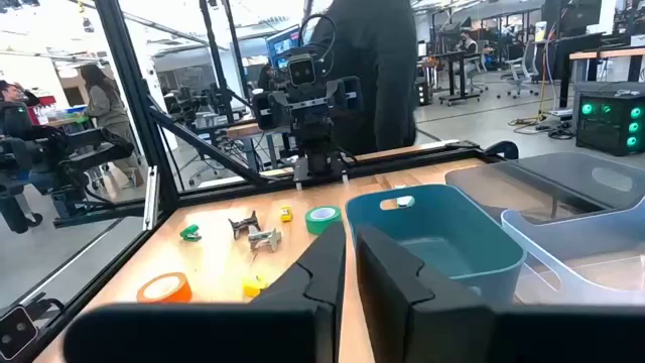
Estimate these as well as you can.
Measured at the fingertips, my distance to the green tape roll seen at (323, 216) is 0.426 m.
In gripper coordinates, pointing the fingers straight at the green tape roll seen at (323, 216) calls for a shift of 0.008 m to the left and 0.186 m down.
